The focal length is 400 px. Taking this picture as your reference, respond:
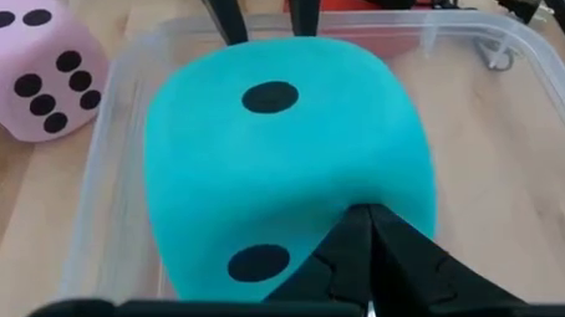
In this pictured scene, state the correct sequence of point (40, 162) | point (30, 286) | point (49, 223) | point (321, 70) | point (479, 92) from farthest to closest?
point (479, 92) → point (40, 162) → point (49, 223) → point (30, 286) → point (321, 70)

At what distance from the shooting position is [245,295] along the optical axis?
4.56 inches

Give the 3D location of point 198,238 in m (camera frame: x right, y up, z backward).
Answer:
(-0.021, -0.021, -0.109)

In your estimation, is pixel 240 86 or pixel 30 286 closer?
pixel 240 86

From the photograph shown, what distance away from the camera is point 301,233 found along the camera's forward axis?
0.109m

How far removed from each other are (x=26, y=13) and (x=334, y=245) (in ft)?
0.960

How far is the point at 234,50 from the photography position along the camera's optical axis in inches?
5.53

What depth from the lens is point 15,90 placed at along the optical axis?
272mm

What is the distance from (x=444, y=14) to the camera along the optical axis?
6.93 inches

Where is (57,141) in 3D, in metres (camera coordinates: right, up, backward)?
(-0.167, 0.013, -0.324)

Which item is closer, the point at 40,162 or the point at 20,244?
the point at 20,244

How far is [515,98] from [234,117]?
318 millimetres

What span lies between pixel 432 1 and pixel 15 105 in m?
0.347

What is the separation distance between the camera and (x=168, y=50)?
170 mm

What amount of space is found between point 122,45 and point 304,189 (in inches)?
13.10

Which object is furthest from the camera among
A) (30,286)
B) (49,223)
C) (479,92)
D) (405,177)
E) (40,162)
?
(479,92)

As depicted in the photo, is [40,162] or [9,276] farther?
[40,162]

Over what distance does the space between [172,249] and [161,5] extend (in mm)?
359

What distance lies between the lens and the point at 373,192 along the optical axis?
10.6cm

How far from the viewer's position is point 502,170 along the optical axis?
0.988 feet

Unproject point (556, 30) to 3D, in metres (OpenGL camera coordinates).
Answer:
(0.285, 0.133, -0.387)

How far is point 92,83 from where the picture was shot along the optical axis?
312 mm

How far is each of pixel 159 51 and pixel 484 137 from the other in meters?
0.265
